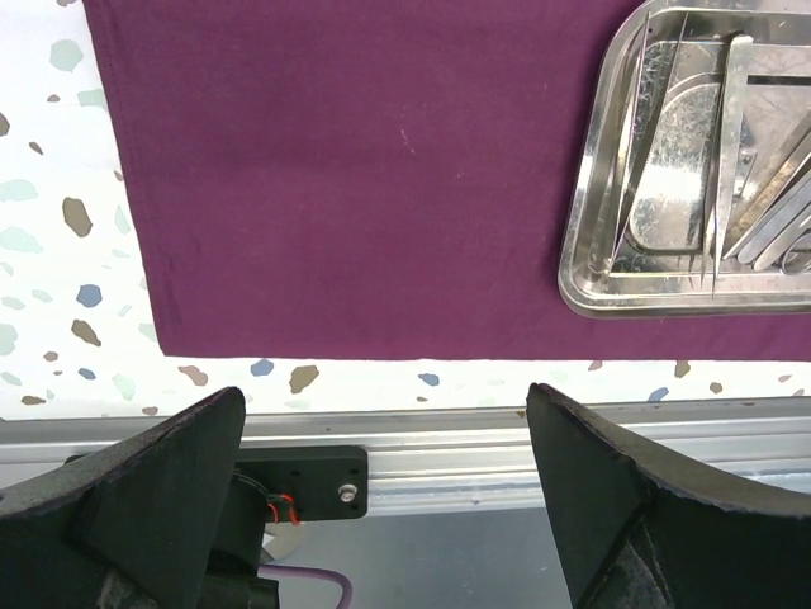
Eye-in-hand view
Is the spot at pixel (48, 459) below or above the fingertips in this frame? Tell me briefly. In the frame, the spot at pixel (48, 459) is below the fingertips.
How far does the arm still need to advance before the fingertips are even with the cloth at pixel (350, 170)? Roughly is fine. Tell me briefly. 13 cm more.
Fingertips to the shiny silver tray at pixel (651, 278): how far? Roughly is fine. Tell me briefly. The shiny silver tray is 20 cm away.
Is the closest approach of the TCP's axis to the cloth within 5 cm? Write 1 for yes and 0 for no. 1
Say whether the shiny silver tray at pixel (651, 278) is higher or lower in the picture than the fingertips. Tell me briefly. In the picture, the shiny silver tray at pixel (651, 278) appears higher than the fingertips.
